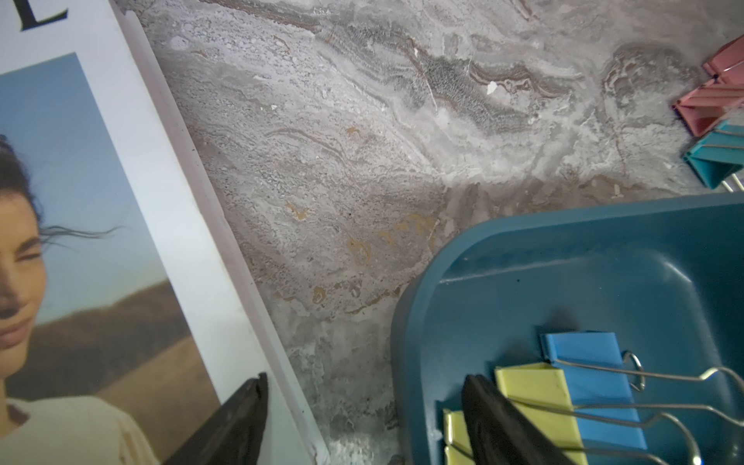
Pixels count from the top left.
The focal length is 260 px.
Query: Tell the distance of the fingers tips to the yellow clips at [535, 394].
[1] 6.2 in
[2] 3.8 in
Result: 2
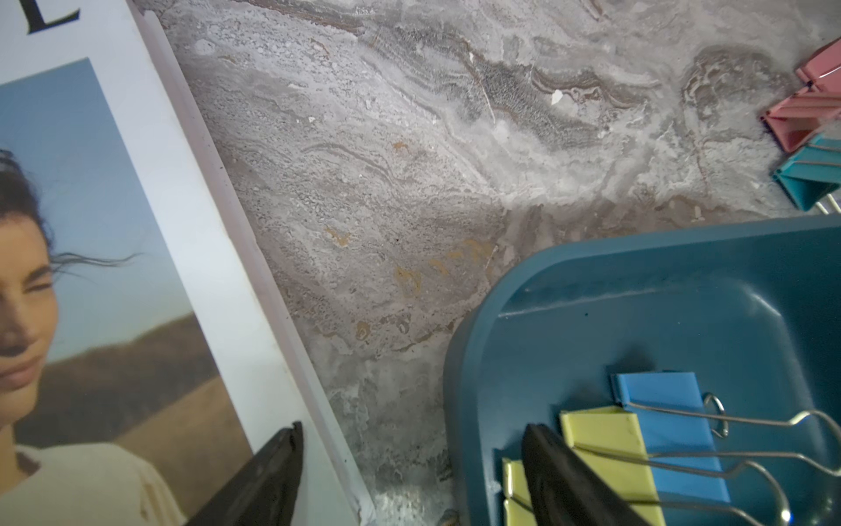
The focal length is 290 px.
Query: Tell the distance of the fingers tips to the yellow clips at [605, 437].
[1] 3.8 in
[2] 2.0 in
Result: 1
